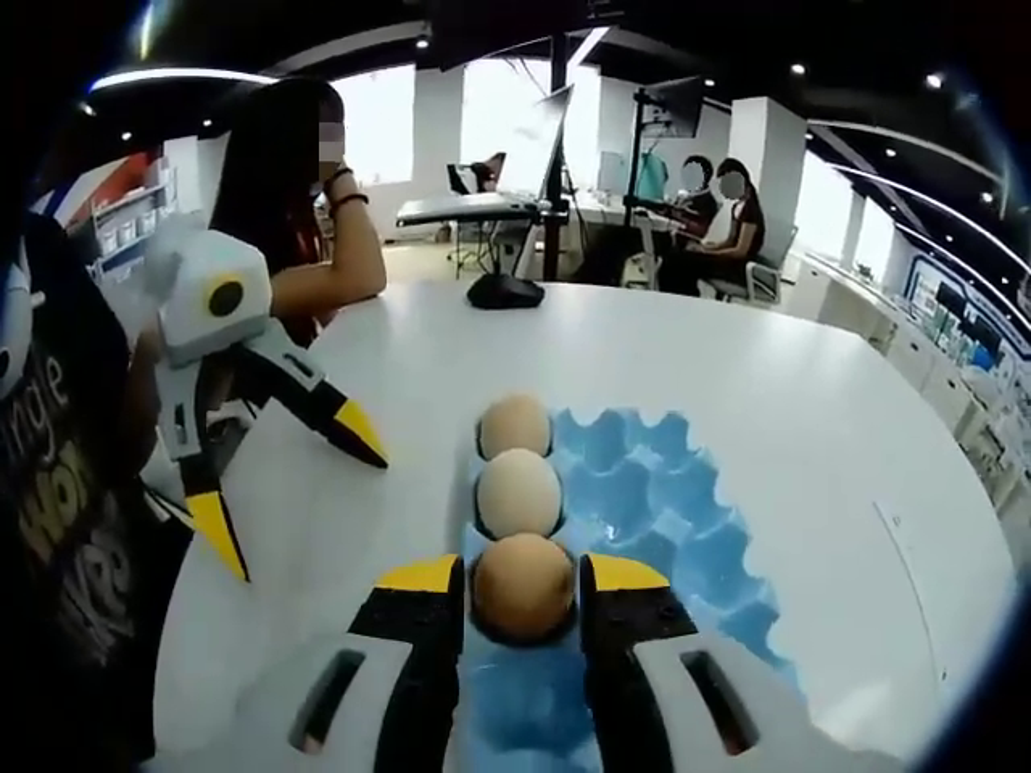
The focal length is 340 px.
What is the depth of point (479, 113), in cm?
303.7
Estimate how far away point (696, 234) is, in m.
1.787
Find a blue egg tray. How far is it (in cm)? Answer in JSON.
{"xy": [683, 525], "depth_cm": 14.4}
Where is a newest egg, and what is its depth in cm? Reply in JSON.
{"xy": [521, 582], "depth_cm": 10.2}
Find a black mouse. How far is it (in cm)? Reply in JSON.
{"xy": [506, 292], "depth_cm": 42.0}
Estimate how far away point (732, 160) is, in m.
1.264
